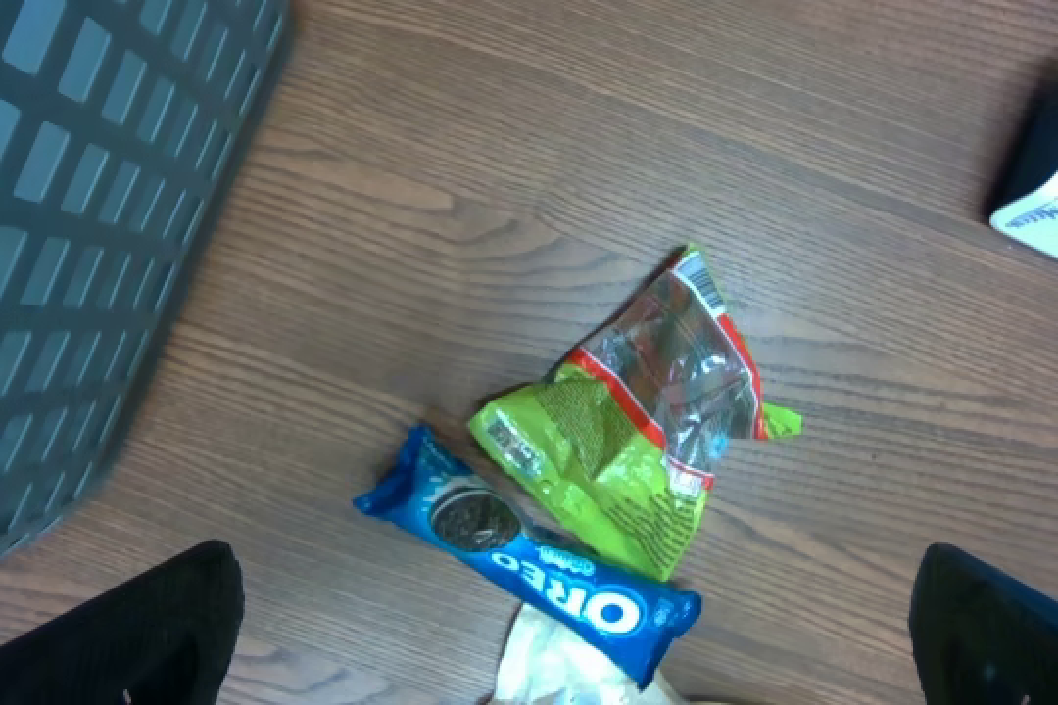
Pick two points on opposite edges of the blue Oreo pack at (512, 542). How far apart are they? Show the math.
True span ≈ 17.9 cm
Edges: (394, 467), (669, 641)
Span in pixels = √((669 − 394)² + (641 − 467)²) = 325 px
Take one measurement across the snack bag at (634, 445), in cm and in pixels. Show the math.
True span ≈ 14.0 cm
Edges: (551, 512), (750, 355)
Span in pixels = √((750 − 551)² + (512 − 355)²) = 253 px
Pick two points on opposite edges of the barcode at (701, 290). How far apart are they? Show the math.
True span ≈ 3.5 cm
Edges: (686, 260), (713, 314)
Span in pixels = √((713 − 686)² + (314 − 260)²) = 60 px
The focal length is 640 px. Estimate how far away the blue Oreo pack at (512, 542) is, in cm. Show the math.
Depth = focal length × true span ÷ span in pixels = 640 × 17.9 ÷ 325 = 35.2 cm
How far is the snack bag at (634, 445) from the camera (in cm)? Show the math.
Depth = focal length × true span ÷ span in pixels = 640 × 14.0 ÷ 253 = 35.4 cm
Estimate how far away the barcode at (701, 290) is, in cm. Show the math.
Depth = focal length × true span ÷ span in pixels = 640 × 3.5 ÷ 60 = 37.3 cm
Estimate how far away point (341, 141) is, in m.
0.37
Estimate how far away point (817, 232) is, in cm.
38.9
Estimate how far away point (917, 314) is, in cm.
39.2
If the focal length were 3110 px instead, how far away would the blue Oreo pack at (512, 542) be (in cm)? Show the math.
Depth = focal length × true span ÷ span in pixels = 3110 × 17.9 ÷ 325 = 171.3 cm
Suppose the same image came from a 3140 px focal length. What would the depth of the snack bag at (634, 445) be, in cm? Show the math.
Depth = focal length × true span ÷ span in pixels = 3140 × 14.0 ÷ 253 = 173.8 cm
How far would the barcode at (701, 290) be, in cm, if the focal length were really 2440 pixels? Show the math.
Depth = focal length × true span ÷ span in pixels = 2440 × 3.5 ÷ 60 = 142.3 cm
